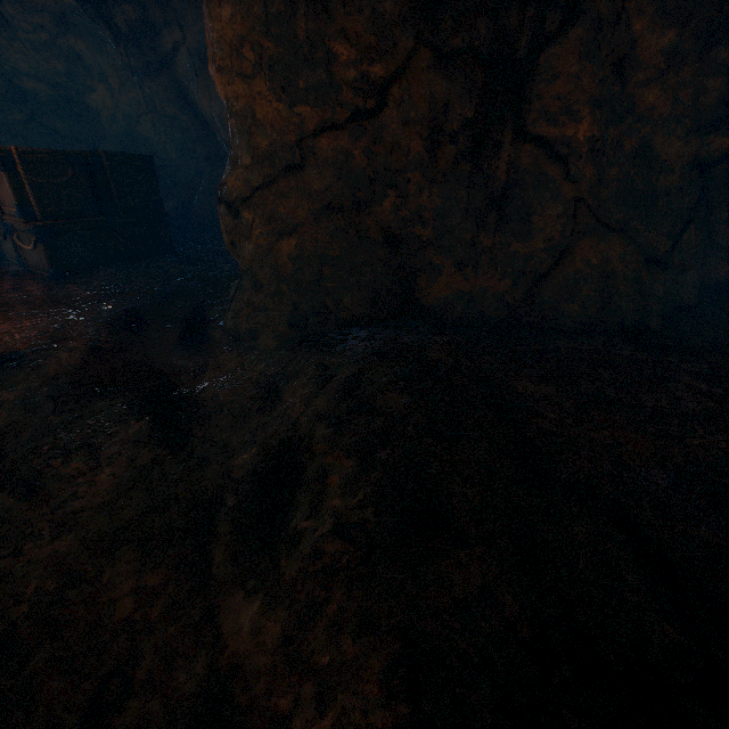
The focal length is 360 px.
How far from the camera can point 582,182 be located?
3857 mm

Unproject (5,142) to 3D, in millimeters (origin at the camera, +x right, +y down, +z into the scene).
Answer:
(-8542, -5266, 8664)

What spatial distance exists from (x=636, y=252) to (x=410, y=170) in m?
2.79

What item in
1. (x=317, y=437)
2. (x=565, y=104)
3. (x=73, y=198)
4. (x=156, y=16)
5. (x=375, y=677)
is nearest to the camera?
(x=375, y=677)

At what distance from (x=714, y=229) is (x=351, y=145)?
558 centimetres

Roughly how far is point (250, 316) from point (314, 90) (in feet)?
6.67

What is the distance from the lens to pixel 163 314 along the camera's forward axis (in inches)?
169

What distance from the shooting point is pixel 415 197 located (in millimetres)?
3750

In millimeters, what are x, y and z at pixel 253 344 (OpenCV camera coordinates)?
(-1040, -187, 3412)

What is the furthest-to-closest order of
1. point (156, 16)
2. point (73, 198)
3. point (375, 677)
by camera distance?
point (156, 16)
point (73, 198)
point (375, 677)

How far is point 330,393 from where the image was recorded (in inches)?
96.3

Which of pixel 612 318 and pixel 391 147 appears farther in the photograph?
pixel 612 318

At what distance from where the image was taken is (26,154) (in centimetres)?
495

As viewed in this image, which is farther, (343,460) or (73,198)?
(73,198)

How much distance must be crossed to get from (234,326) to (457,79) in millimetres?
3133

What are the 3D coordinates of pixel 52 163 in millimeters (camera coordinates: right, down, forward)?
(-4450, -2872, 5207)

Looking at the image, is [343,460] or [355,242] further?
[355,242]

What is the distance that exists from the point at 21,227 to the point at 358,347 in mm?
5868

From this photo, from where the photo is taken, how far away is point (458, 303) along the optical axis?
404 centimetres

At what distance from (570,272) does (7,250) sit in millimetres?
8773

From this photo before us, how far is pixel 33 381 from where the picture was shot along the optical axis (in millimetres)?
2873

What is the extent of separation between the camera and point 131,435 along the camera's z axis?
2.43m

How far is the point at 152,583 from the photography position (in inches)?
62.1
